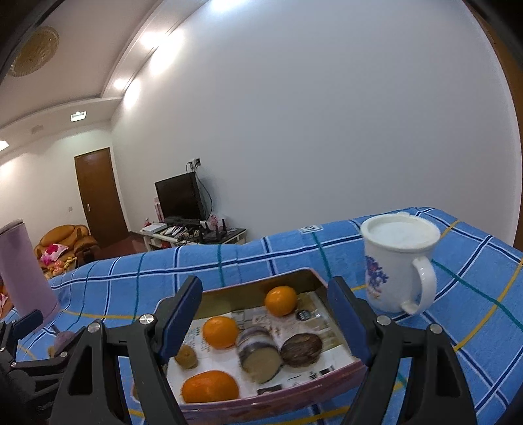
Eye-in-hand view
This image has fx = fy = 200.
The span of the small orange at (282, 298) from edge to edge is 4.0 cm.
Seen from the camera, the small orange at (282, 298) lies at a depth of 22.3 cm.
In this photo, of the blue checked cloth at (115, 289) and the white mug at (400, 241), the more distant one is the blue checked cloth.
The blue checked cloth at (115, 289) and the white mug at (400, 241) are 44.0 cm apart.
